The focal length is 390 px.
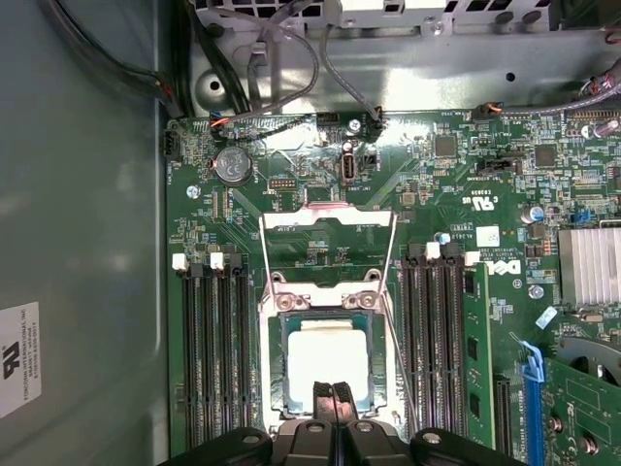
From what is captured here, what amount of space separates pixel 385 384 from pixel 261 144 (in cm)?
15.4

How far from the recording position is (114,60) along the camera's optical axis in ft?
0.510

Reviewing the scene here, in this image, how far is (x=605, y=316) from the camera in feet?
0.708

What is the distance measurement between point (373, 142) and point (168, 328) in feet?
0.521

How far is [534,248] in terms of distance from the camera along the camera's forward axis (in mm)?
218

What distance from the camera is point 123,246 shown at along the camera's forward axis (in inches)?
7.05

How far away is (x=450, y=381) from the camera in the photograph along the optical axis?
21.3 centimetres

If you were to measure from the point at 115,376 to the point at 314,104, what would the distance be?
182mm

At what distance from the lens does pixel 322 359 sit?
0.208 meters

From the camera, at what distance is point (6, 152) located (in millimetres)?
111

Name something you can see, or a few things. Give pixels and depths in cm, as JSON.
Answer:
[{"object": "motherboard", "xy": [466, 184], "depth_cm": 22.1}, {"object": "cpu cover", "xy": [325, 301], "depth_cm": 21.2}]

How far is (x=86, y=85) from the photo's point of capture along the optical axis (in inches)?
6.00

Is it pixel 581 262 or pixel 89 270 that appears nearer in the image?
pixel 89 270

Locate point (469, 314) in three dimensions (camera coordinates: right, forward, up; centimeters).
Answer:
(8.4, 20.4, -4.1)

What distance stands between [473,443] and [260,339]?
13.6cm

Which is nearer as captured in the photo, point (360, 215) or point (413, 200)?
point (360, 215)

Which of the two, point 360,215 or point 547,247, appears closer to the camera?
point 360,215

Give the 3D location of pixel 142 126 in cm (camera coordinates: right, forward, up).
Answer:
(-8.9, 20.1, 5.8)
